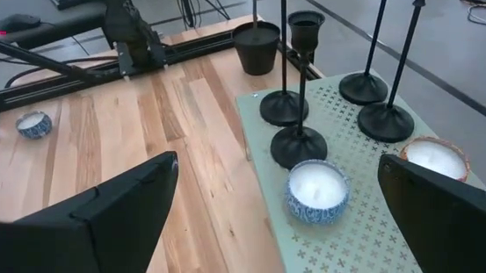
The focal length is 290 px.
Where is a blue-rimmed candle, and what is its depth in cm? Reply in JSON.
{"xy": [317, 189], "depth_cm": 28.0}
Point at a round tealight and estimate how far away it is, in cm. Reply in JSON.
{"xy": [34, 125], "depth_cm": 60.2}
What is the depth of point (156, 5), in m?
3.183
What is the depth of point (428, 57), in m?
2.278
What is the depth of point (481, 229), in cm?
6.4
